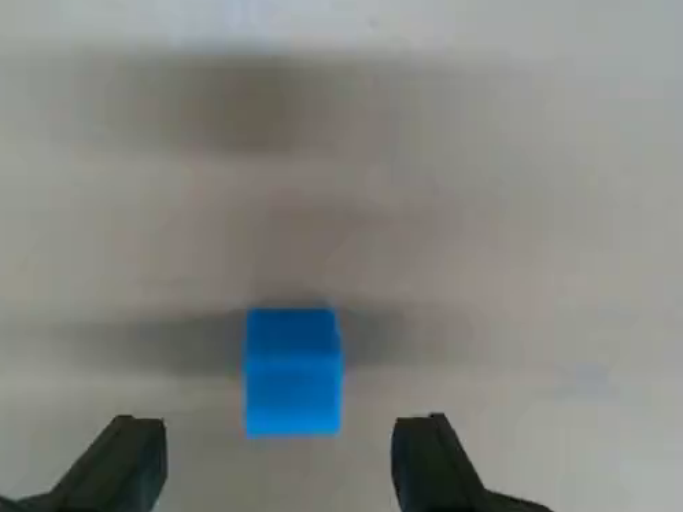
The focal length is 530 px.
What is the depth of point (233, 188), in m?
0.199
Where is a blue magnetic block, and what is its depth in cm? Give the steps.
Position in the image: (292, 345)
Endpoints: (293, 309), (293, 434)
Size in pixels = 434 - 309 = 125 px
True size: about 4.9 cm
Depth = focal length * true size / size in pixels = 530 * 4.9 / 125 = 20.8 cm
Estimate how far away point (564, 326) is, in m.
0.236
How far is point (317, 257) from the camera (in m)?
0.213
